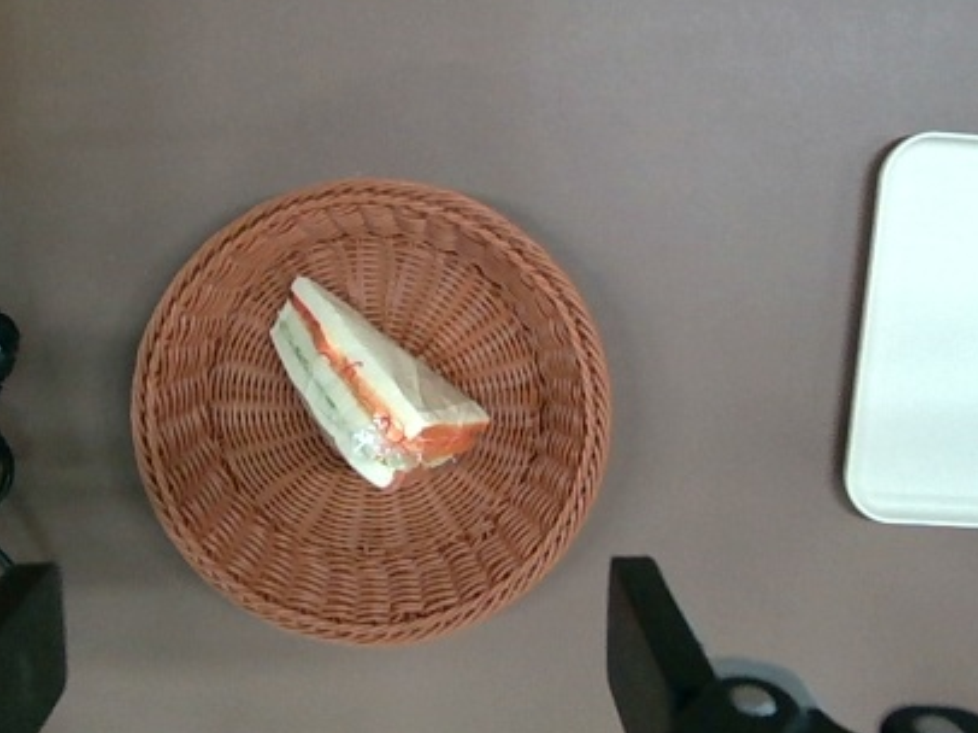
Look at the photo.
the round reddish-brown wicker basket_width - 11.5 inches
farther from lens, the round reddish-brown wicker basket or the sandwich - The round reddish-brown wicker basket
